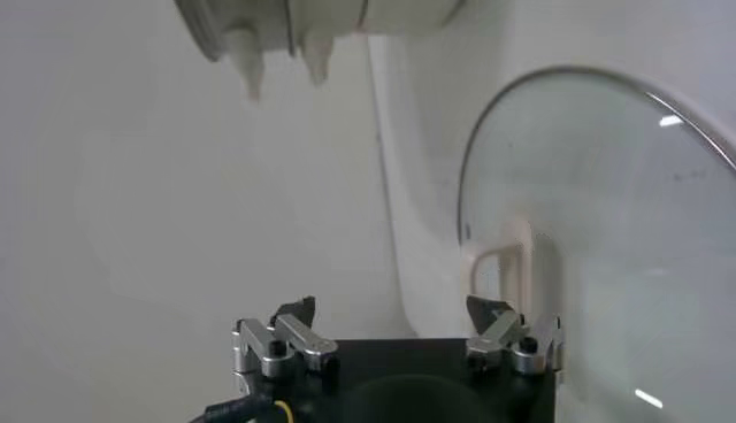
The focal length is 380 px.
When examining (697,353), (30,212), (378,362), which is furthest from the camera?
(30,212)

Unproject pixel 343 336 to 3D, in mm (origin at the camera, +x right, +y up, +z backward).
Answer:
(-51, -233, -718)

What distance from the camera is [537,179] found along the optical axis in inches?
10.83

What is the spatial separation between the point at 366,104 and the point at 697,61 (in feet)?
1.867

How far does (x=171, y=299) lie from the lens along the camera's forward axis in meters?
0.632

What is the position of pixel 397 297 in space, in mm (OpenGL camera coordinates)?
(54, -165, -746)

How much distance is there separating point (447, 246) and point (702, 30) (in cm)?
32.8

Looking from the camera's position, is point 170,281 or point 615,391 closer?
point 615,391

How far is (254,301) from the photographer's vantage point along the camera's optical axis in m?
0.669

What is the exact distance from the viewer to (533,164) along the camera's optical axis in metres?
0.277

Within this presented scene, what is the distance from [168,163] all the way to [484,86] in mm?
519

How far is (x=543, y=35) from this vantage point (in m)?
0.242

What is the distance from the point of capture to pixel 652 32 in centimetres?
17.8

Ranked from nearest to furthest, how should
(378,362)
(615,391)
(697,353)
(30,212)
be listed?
1. (378,362)
2. (697,353)
3. (615,391)
4. (30,212)

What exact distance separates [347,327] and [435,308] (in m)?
0.230

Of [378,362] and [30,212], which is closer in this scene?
[378,362]

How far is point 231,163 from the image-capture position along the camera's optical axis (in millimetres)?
639

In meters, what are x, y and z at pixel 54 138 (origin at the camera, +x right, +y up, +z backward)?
(-0.482, 0.114, -0.571)

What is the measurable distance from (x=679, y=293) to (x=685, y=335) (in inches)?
0.84

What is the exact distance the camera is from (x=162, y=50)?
1.955 feet

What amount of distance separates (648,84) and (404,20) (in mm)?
200

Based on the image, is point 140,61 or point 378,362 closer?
point 378,362

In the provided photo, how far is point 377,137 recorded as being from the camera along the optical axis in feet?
2.309
